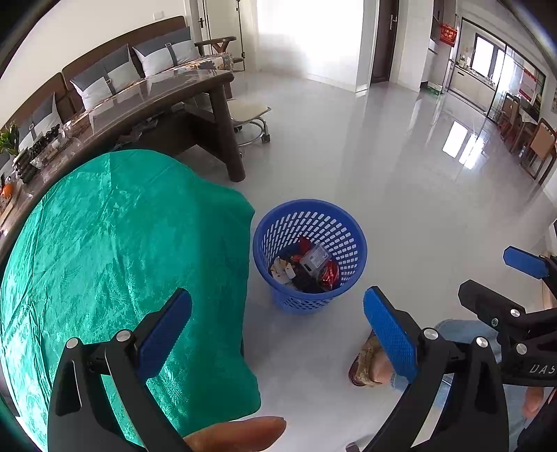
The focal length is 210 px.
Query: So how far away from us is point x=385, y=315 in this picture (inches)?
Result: That's 3in.
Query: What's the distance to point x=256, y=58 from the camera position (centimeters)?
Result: It's roughly 217cm from the lens.
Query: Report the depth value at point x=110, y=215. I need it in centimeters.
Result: It's roughly 25cm from the lens.
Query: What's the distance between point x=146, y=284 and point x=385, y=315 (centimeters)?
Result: Somewhere around 21cm.
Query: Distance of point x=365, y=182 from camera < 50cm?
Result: nope
